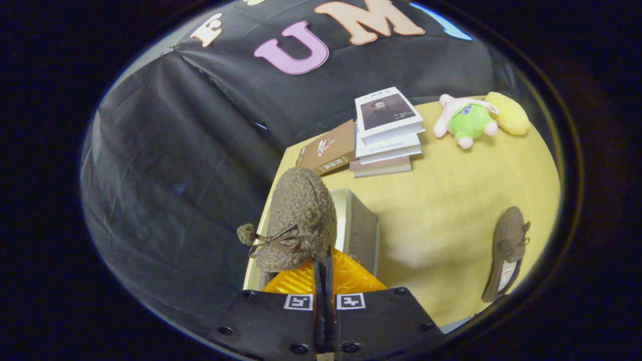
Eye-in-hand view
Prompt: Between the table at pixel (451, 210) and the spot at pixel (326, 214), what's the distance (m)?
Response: 0.304 meters.

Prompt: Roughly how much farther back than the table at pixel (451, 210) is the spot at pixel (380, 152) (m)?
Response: 0.098 meters.

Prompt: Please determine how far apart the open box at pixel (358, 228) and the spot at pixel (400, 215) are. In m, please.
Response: 0.159 meters.

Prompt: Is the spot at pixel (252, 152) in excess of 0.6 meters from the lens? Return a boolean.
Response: True

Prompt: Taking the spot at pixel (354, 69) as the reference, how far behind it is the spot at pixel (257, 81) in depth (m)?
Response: 0.096 meters.

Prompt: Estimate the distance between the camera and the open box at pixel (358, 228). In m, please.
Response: 0.235 meters.

